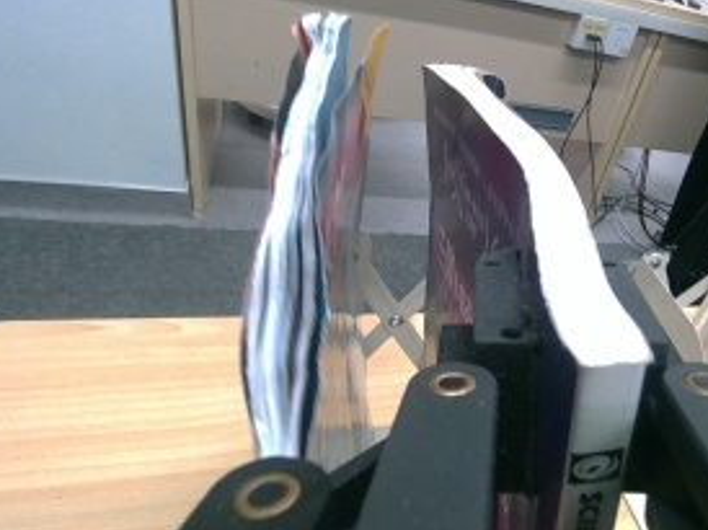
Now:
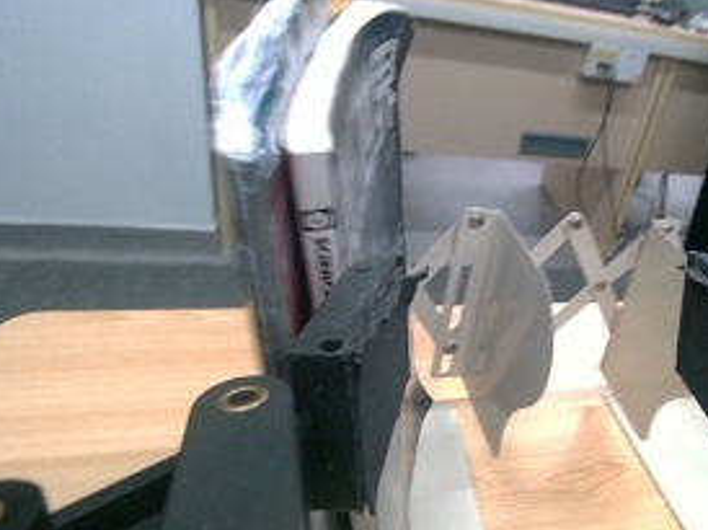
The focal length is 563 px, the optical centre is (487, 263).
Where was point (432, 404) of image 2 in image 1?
hidden
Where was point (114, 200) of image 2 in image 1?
[79, 157]
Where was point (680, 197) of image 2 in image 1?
[662, 171]
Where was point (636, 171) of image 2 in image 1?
[619, 146]
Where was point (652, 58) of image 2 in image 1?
[642, 32]
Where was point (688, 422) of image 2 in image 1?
hidden
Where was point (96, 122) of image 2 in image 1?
[57, 75]
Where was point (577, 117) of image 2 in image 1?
[562, 89]
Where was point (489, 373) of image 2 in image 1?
hidden
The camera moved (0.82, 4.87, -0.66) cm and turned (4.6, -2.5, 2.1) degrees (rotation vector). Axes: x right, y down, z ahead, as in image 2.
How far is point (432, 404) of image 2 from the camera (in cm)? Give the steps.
In image 1: hidden, so can't triangulate
Depth by eye ≈ 40.1 cm
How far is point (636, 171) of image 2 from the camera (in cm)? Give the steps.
In image 1: (619, 146)
Lens distortion: small
With the camera's turn undone = (619, 146) rotated by (-4.6, 2.5, -2.1) degrees = (640, 186)
Parallax in y = 186 - 171 = 15 px
Pixels from centre = 186 - 263 = -77 px
Depth = (focal length × move down - pixels from centre × move ahead) / parallax = (563 × 4.87 - (-77) × (-0.66)) / 15 = (2741.81 - 50.82) / 15 = 2690.99 / 15 = 179.4 cm
